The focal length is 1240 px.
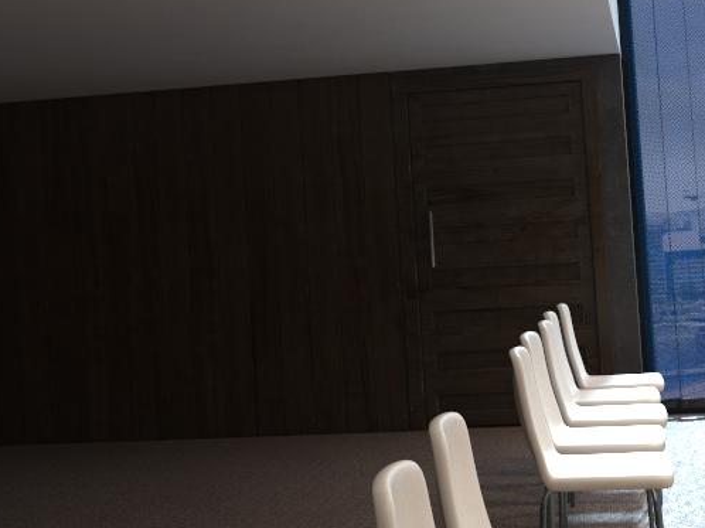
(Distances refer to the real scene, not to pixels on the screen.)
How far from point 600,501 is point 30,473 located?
3760 mm

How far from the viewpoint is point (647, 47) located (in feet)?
27.2

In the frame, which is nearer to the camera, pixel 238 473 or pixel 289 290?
pixel 238 473

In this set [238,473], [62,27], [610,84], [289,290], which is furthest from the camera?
[289,290]

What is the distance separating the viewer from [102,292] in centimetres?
904

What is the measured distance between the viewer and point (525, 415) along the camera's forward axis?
4295 mm

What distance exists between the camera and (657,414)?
5560 millimetres

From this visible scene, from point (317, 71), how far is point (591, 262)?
7.34 feet

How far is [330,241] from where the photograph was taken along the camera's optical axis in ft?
28.3

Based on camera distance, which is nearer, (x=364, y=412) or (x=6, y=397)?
(x=364, y=412)

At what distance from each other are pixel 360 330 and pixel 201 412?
1273 millimetres

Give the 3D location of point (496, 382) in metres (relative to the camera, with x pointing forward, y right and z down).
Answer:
(8.42, 0.97, 0.80)

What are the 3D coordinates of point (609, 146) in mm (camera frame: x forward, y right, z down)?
(8167, 1719, -784)

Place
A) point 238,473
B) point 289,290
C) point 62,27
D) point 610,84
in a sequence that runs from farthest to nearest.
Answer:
point 289,290
point 610,84
point 238,473
point 62,27

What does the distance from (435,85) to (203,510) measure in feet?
11.1

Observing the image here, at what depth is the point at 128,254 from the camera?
8.99 meters

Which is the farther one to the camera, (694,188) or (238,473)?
(694,188)

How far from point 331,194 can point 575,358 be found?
2592 mm

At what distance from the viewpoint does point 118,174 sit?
8.98 metres

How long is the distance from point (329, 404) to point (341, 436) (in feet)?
0.85

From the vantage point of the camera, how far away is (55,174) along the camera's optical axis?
9.09 meters

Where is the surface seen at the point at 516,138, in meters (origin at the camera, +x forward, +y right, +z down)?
(8.33, 1.11, -0.85)

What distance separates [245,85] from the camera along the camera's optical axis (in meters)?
8.74
